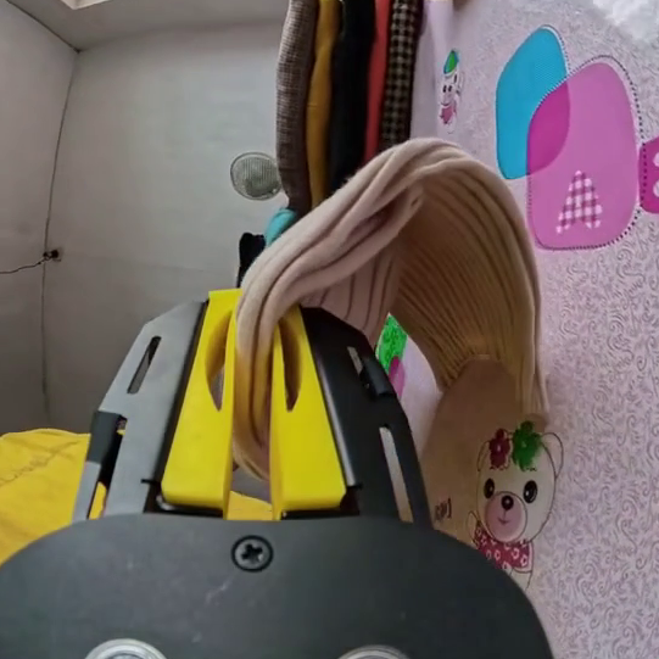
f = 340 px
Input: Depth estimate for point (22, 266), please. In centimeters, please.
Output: 212.7 centimeters.
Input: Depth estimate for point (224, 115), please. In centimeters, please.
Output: 234.2 centimeters.
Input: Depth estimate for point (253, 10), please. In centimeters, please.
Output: 198.3 centimeters.
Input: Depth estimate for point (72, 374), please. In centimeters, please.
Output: 273.1 centimeters.
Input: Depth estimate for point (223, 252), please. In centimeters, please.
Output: 260.8 centimeters.
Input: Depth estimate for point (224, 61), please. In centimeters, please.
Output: 222.2 centimeters.
